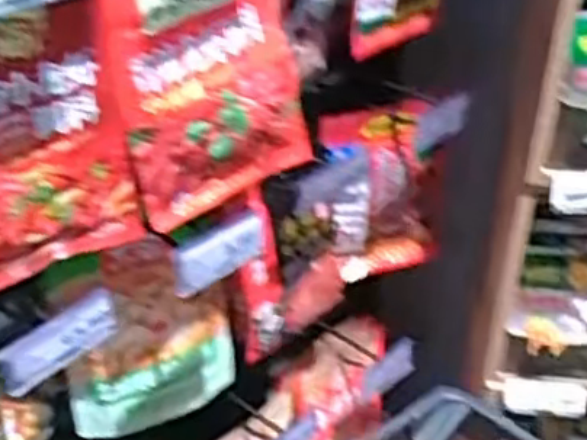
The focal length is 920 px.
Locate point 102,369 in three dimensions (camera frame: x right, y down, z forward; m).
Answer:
(-0.206, 0.161, 0.988)

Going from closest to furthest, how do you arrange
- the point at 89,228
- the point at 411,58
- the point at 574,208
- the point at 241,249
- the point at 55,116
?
the point at 55,116 → the point at 89,228 → the point at 241,249 → the point at 574,208 → the point at 411,58

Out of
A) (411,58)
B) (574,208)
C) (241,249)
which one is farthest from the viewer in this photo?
(411,58)

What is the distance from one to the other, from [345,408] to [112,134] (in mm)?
641

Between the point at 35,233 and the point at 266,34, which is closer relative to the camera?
the point at 35,233

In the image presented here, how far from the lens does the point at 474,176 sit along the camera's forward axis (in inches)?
50.31

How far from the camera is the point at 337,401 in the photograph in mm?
1225

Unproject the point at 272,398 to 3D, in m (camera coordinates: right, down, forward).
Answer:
(-0.027, 0.229, 1.186)

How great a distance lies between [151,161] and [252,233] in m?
0.133

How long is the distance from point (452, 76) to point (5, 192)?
0.623m

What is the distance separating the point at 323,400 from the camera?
121.6 cm

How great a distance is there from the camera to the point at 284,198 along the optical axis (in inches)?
37.94

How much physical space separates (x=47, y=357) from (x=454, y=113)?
0.504 metres

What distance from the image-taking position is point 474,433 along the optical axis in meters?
0.903

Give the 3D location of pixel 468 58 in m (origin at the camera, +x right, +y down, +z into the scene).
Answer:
(0.209, -0.193, 1.100)

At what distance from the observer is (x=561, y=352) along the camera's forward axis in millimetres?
1070

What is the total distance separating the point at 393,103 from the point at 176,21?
0.387 m

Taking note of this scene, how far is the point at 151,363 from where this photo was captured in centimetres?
100.8

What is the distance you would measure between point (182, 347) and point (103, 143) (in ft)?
1.170

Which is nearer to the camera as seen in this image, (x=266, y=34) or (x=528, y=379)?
(x=266, y=34)

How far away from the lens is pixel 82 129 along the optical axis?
702 millimetres

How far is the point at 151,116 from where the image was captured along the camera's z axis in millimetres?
734

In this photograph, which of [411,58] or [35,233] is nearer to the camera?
[35,233]
